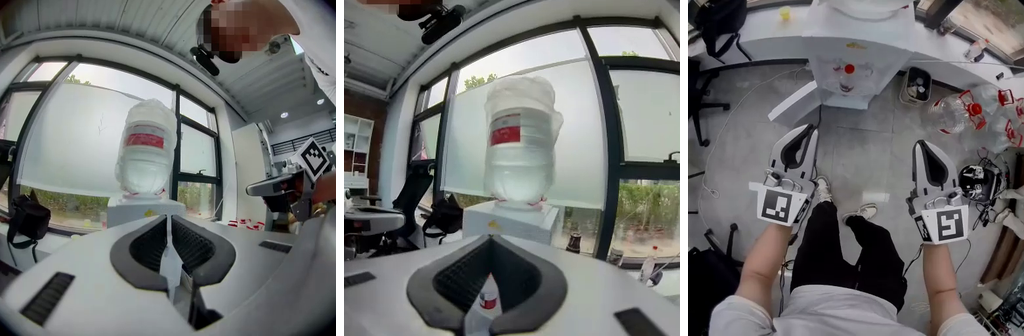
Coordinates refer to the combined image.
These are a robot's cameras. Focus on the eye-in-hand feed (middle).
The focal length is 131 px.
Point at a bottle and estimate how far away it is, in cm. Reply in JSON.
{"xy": [517, 145], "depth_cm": 38.9}
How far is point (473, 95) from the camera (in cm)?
139.8
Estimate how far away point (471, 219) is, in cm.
41.4
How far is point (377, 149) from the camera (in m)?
2.30
